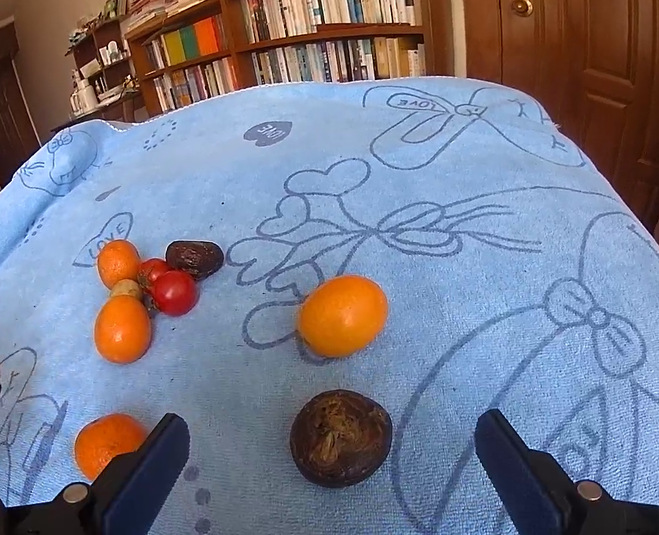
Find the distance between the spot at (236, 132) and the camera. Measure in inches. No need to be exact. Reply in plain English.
The spot at (236, 132) appears at a camera distance of 18 inches.

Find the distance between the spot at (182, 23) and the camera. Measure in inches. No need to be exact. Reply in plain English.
The spot at (182, 23) appears at a camera distance of 55 inches.

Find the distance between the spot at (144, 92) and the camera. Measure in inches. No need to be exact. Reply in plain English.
The spot at (144, 92) appears at a camera distance of 69 inches.

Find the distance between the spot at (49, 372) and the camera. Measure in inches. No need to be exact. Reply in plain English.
The spot at (49, 372) appears at a camera distance of 8 inches.

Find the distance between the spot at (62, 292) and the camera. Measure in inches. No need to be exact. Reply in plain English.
The spot at (62, 292) appears at a camera distance of 10 inches.

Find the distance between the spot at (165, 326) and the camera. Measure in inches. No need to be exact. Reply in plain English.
The spot at (165, 326) appears at a camera distance of 8 inches.

